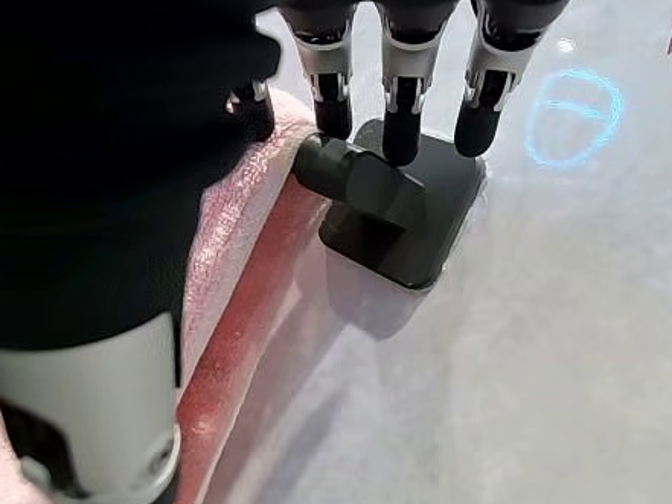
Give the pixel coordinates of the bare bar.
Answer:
[346,172]

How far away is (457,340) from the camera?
22.5 centimetres

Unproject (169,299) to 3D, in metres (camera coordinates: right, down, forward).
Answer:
(-0.024, 0.007, 0.070)

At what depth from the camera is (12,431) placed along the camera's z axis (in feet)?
0.233

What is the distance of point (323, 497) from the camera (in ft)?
0.763

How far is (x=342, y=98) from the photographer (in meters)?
0.175

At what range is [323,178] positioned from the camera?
0.620ft

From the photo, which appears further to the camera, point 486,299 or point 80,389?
point 486,299

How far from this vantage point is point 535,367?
0.688 feet

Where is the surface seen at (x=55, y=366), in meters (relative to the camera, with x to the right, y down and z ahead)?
(-0.035, 0.015, 0.064)

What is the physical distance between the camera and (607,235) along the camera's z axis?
0.206 m

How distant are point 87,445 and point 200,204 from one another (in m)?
0.037

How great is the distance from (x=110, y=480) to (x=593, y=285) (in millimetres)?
198

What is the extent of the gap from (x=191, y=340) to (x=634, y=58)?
23.3cm

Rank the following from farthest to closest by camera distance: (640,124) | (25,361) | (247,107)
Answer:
(640,124) → (247,107) → (25,361)

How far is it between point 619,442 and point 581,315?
5.3 centimetres

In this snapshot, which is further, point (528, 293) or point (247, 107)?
point (528, 293)

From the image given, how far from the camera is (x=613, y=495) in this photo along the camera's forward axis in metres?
0.186
